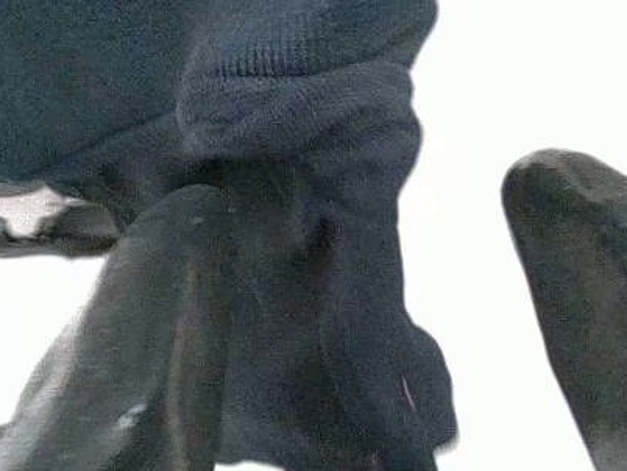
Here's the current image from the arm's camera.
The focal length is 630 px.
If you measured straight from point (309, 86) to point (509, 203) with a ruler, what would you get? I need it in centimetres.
About 3.6 cm.
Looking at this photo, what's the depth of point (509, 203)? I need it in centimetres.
About 9.7 cm.
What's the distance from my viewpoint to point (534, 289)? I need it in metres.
About 0.091 m.
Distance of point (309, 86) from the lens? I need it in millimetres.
About 94 mm.
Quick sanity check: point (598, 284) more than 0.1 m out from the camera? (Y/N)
N.
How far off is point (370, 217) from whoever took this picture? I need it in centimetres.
About 10.2 cm.
